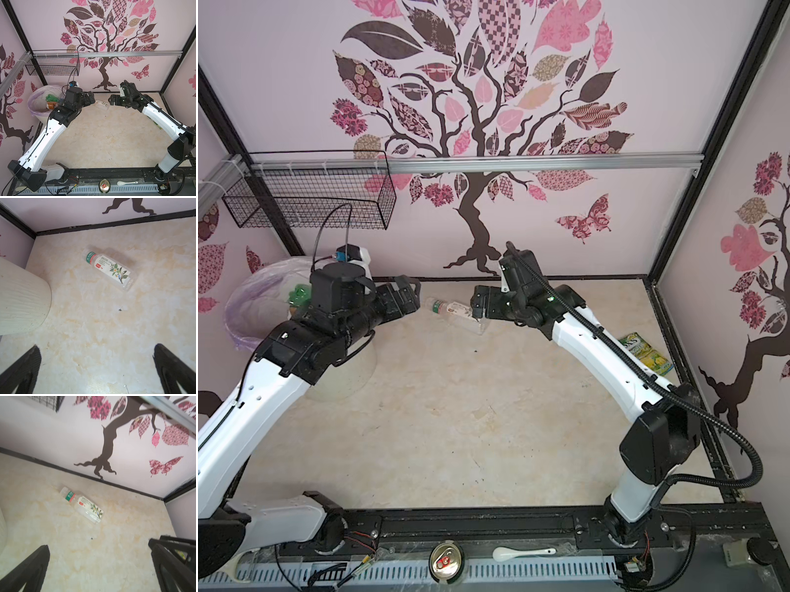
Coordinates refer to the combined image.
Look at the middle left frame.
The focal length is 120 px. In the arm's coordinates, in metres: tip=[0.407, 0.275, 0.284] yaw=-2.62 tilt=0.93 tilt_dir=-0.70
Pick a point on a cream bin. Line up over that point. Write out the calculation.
Cream bin: at (7, 302)
Spot straight below the gripper: (137, 339)
Gap right in the image ≈ -0.315 m
Gap up in the image ≈ 0.091 m
Image right, in the arm's axes = (cos(yaw), sin(yaw)) = (cos(-2.62), sin(-2.62)) = (-0.867, -0.498)
Image up, in the arm's axes = (-sin(yaw), cos(yaw)) = (0.498, -0.867)
Move = gap right * image right + gap up * image up = -0.315 * (-0.867, -0.498) + 0.091 * (0.498, -0.867) = (0.318, 0.078) m
Target = tip + move = (0.407, 0.275) + (0.318, 0.078) = (0.725, 0.353) m
Distance to move = sqrt(0.318^2 + 0.078^2) = 0.327 m
Lined up already (within 0.02 m)? 0.327 >= 0.02, so no
